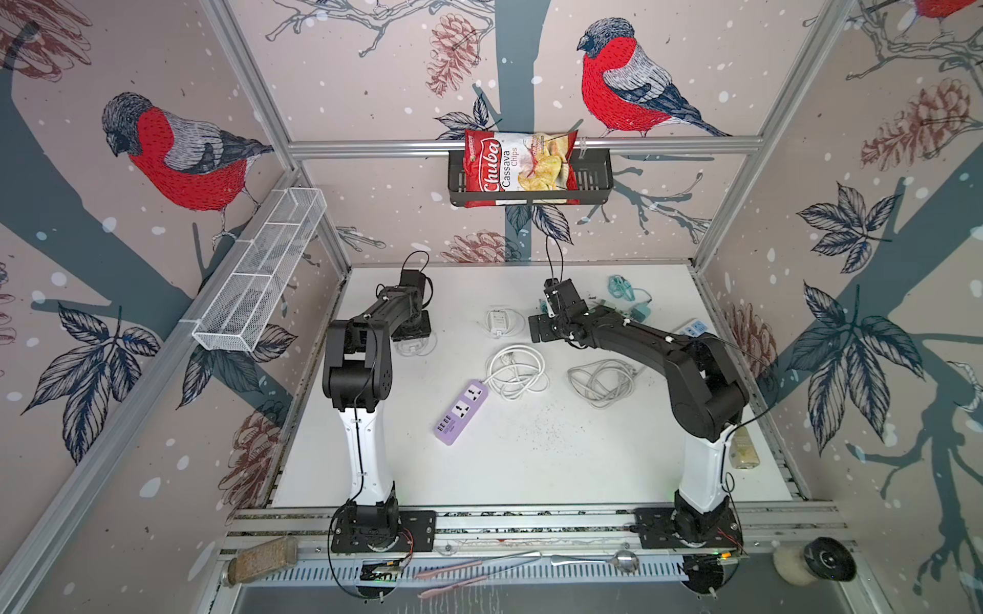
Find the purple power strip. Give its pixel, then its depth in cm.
(461, 414), 87.9 cm
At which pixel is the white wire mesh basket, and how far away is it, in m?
(242, 308), 0.730 m
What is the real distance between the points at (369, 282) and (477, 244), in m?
0.379
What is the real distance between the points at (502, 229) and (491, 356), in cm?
43.3
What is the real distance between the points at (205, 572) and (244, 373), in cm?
36.7
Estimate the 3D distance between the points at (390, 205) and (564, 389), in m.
0.731
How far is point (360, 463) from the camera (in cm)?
61.5
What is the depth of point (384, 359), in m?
0.593
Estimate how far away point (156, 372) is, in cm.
57.6
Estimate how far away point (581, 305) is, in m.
0.782
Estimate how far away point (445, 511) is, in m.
0.778
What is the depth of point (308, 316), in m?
1.152
